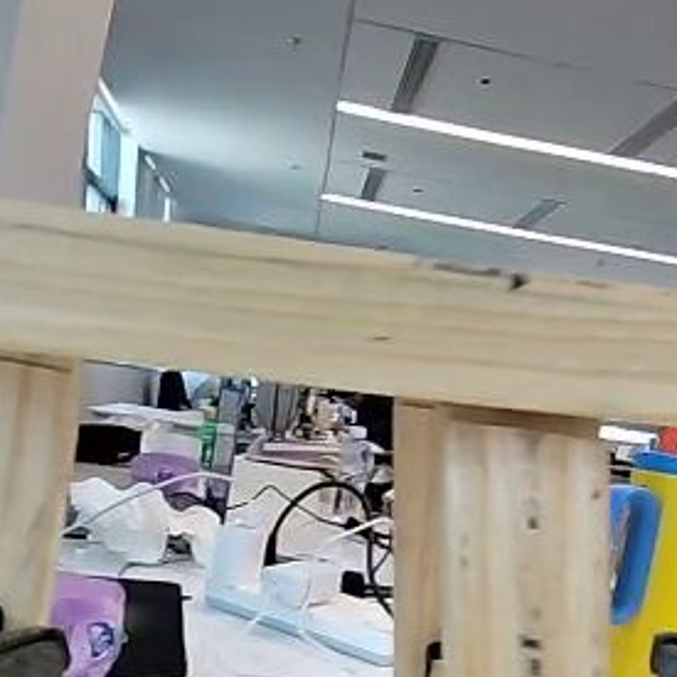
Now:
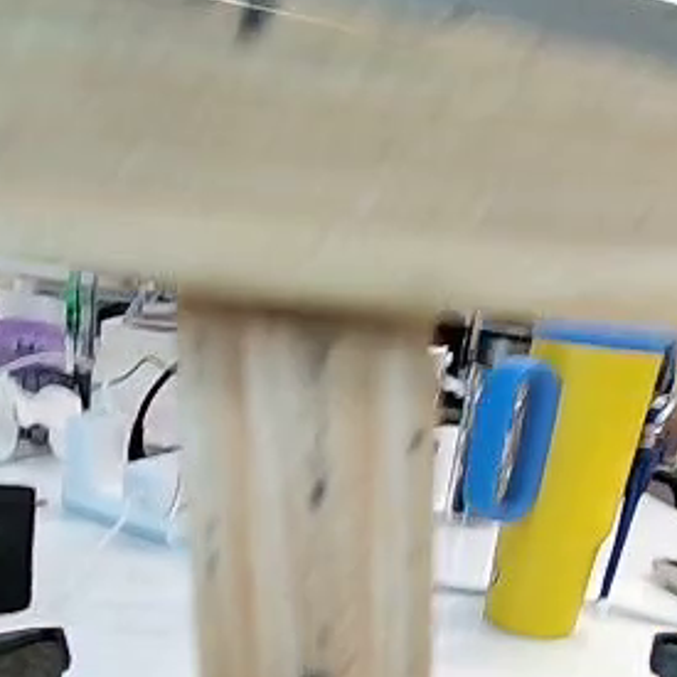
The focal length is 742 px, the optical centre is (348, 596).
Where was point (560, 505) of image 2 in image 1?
[663, 610]
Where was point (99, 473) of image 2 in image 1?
[239, 575]
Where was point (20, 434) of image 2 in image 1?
[168, 542]
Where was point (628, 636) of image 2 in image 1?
out of view
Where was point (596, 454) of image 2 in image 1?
out of view
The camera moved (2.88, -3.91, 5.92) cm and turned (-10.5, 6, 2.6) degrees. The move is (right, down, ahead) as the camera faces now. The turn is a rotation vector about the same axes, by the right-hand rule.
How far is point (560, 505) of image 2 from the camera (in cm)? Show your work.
Match in image 1: (663, 610)
Lens distortion: small
Without the rotation = (663, 610) rotated by (10.5, -6, -2.6) degrees = (576, 463)
Shift in y = 463 − 505 = -42 px
Pixels from centre = 463 − 596 = -133 px
Depth = (focal length × move down − pixels from centre × move ahead) / shift = (742 × (-3.91) − (-133) × 5.92) / (-42) = (-2901.22 − (-787.36)) / (-42) = -2113.86 / (-42) = 50.3 cm
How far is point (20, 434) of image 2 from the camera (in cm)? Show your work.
Match in image 1: (168, 542)
Lens distortion: small
Without the rotation = (168, 542) rotated by (10.5, -6, -2.6) degrees = (70, 408)
Shift in x = 70 − 20 = 50 px
Pixels from centre = 70 − 348 = -278 px
Depth = (focal length × move right − pixels from centre × move ahead) / shift = (742 × 2.88 − (-278) × 5.92) / 50 = (2136.96 − (-1645.76)) / 50 = 3782.72 / 50 = 75.7 cm
